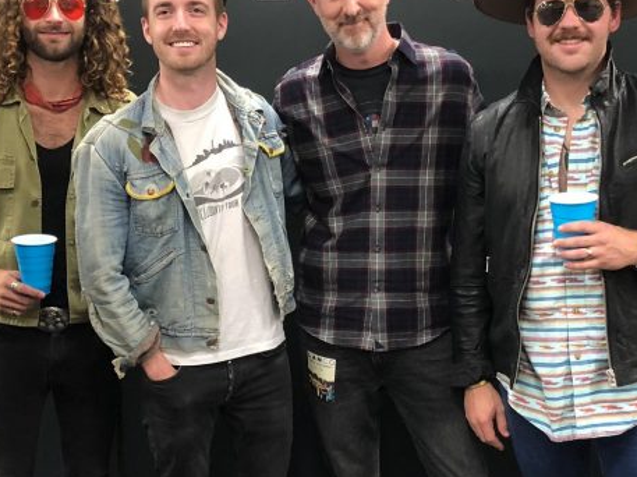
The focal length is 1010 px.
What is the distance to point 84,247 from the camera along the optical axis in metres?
2.38

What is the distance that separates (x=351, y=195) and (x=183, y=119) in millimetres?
454

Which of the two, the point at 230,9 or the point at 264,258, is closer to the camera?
the point at 264,258

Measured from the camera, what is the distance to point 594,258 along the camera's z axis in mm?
2184

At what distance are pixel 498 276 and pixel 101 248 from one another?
937 mm

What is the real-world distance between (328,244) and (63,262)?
0.68 meters

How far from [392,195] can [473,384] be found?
51cm

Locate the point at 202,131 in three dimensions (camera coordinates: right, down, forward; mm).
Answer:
(-278, -253, 2465)

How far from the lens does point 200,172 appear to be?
2438mm

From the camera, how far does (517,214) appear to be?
2.32 m

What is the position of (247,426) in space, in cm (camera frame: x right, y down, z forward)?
(-18, 48, 255)

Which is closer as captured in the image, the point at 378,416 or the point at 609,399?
the point at 609,399

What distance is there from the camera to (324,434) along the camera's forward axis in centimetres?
266

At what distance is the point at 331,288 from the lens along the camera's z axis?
2.57m

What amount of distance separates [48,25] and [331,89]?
0.71 meters

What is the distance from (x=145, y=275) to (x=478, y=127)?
0.87m

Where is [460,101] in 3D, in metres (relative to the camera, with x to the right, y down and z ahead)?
(0.36, -0.34, 2.56)

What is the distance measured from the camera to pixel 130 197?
2408mm

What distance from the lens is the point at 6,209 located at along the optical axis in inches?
101

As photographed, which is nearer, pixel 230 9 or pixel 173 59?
pixel 173 59

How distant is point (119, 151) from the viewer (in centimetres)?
240
